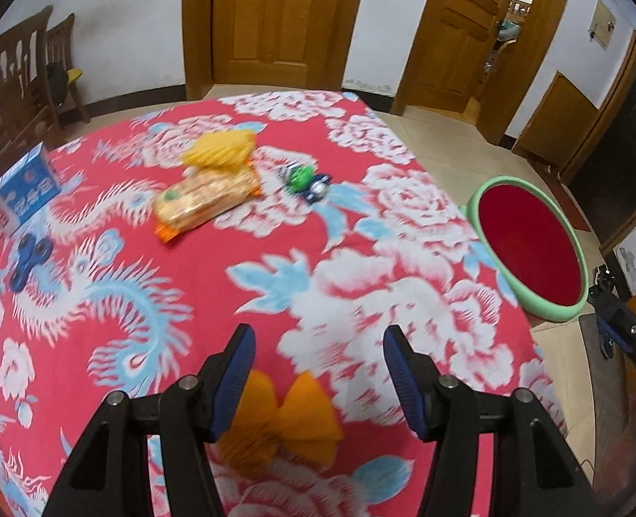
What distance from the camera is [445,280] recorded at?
20.3 centimetres

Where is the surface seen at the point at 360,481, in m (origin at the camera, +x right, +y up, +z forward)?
(0.024, -0.133, 0.118)

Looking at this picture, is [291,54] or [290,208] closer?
[290,208]

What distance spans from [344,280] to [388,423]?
0.340 ft

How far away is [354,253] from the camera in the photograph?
0.207 metres

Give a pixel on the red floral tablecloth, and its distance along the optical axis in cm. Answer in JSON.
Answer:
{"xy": [370, 242], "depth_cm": 21.4}

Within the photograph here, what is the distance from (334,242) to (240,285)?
79 mm

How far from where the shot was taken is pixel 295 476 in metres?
0.117

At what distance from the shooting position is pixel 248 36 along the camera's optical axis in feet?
4.134

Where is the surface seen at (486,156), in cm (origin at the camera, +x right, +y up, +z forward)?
(118.4, 72.2, 152.8)

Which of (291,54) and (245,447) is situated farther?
(291,54)

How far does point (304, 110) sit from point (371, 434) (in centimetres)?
37.2

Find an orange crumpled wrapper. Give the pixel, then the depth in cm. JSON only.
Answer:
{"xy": [282, 417], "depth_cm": 12.4}

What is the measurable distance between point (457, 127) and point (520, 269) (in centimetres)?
176.0

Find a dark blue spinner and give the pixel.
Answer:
(30, 256)

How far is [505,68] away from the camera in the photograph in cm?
131.5

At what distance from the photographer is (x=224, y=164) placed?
8.35 inches

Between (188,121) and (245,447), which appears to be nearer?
(245,447)

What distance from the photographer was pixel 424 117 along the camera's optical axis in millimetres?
1659

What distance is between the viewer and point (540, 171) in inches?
64.44

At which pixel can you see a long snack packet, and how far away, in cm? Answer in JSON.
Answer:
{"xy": [208, 203], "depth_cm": 19.2}
